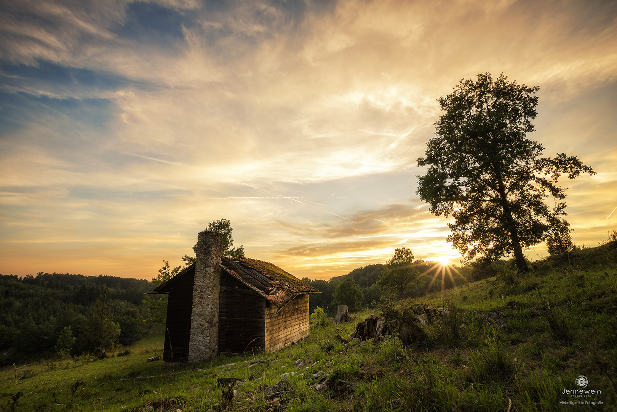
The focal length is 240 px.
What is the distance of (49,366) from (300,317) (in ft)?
79.2

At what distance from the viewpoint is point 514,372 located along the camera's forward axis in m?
4.03

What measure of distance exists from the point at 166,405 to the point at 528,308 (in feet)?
34.5

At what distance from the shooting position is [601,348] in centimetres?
402

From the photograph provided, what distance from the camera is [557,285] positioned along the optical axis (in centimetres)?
861

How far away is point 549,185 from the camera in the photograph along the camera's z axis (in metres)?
14.4

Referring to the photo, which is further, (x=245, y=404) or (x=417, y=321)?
(x=417, y=321)

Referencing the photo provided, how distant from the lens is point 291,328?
17.5 m

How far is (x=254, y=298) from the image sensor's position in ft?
47.4

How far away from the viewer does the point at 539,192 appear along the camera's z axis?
48.1 ft

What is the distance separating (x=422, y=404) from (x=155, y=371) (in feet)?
53.0

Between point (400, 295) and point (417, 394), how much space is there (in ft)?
160

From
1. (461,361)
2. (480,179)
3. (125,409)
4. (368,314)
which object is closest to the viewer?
(461,361)

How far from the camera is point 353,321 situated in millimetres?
22391

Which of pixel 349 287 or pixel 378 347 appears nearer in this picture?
pixel 378 347

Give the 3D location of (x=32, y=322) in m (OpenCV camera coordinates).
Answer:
(-75.46, 31.67, 64.50)

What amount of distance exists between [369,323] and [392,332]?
2328mm

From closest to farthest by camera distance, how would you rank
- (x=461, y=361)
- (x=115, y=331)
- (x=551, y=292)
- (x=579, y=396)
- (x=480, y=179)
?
(x=579, y=396), (x=461, y=361), (x=551, y=292), (x=480, y=179), (x=115, y=331)

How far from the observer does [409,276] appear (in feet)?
137

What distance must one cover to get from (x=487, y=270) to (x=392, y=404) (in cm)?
1585

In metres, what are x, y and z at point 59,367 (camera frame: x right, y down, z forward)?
(-22.28, 14.49, 21.17)

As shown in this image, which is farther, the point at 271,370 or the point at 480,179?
the point at 480,179

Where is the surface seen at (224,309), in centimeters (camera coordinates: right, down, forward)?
(-519, 642, 1466)
